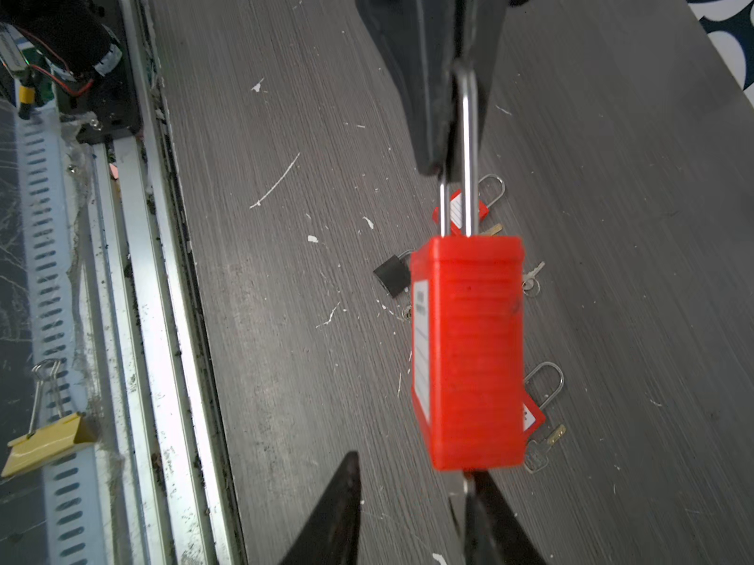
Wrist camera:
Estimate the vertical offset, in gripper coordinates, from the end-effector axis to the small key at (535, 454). Down by 17.7cm
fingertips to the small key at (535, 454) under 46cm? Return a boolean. True
